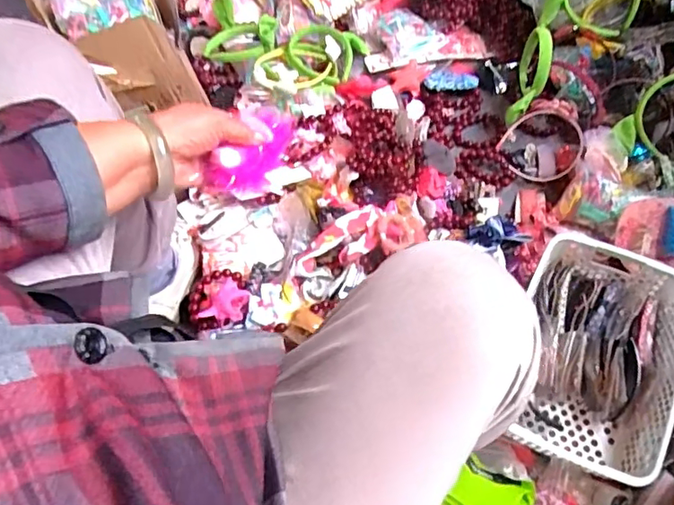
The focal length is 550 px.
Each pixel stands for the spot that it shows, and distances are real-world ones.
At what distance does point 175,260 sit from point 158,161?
36.3 centimetres

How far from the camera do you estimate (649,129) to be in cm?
86.4

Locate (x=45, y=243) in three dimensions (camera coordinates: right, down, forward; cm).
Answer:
(-21.1, -0.7, 42.2)

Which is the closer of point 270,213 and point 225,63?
point 270,213

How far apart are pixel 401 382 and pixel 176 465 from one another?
0.421ft

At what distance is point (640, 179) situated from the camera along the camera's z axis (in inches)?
31.16

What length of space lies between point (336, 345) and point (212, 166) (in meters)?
0.248

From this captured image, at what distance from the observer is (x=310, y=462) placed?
32.8cm

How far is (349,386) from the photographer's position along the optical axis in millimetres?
331

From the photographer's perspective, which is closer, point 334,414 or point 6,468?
point 6,468

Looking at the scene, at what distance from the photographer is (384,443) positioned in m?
0.316

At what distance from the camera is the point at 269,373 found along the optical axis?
0.355m

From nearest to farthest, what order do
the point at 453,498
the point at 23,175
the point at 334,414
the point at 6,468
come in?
the point at 6,468 → the point at 334,414 → the point at 23,175 → the point at 453,498

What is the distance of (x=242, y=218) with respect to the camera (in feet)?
2.803

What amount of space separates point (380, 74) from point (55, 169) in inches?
28.73

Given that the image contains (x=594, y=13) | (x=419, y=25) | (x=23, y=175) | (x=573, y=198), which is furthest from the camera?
(x=419, y=25)

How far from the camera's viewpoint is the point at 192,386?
33.8 centimetres

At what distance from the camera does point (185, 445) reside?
0.862 ft

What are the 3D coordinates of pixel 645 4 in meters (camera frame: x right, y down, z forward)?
(0.514, -0.413, 0.877)

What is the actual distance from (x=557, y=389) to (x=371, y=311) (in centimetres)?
49.7

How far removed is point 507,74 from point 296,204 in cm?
48.1

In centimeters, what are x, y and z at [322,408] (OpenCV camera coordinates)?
(-0.8, 9.4, 33.6)

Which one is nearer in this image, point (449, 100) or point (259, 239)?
point (259, 239)
